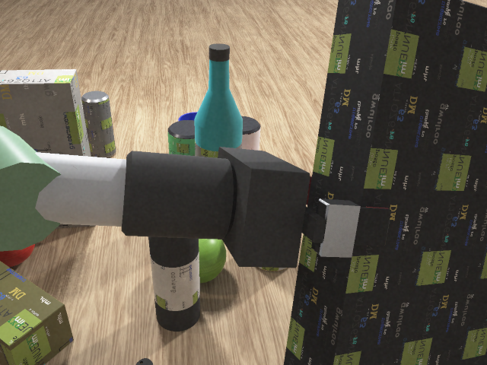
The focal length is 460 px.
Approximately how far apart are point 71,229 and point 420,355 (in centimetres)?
60.6

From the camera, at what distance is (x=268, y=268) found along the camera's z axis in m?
0.695

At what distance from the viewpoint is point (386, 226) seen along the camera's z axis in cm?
27.8

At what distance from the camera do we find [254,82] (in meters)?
1.370

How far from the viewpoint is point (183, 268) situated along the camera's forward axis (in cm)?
54.4

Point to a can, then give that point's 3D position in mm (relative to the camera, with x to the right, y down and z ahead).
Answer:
(99, 124), at (-290, -117, 917)

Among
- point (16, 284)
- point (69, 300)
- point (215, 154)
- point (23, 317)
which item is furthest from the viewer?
point (215, 154)

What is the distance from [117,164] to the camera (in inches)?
10.79

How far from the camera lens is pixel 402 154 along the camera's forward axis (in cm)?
28.3

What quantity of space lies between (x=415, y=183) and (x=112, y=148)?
2.557 feet

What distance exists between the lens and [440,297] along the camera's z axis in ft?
1.080

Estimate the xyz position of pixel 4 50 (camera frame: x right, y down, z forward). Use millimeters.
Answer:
(-804, -444, 1533)

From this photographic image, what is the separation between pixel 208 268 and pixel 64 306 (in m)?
0.191

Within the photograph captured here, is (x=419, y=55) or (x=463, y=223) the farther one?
(x=463, y=223)

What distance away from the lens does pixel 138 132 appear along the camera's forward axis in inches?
42.15

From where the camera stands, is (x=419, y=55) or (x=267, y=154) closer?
(x=419, y=55)

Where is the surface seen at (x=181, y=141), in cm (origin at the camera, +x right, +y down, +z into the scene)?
(-11.3, -7.4, 83.4)

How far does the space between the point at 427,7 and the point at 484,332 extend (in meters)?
0.257
